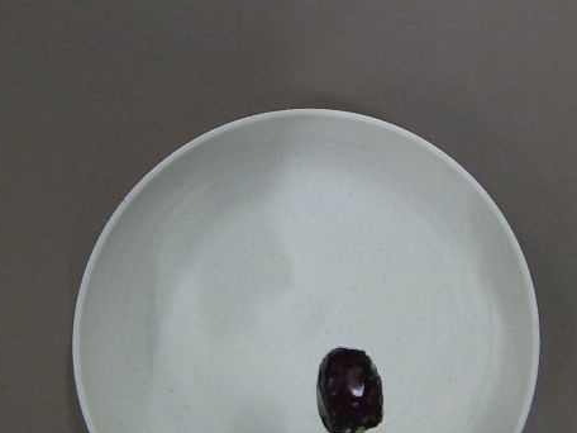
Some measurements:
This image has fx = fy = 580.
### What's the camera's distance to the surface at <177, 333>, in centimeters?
Around 27.1 centimeters

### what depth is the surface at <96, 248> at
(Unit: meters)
Around 0.248 meters

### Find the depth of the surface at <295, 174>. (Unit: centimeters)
Around 26.8 centimeters

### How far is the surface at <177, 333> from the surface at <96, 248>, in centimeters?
Around 5.5 centimeters

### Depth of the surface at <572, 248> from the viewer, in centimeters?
Around 27.6 centimeters

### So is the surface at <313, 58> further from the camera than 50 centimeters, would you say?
No

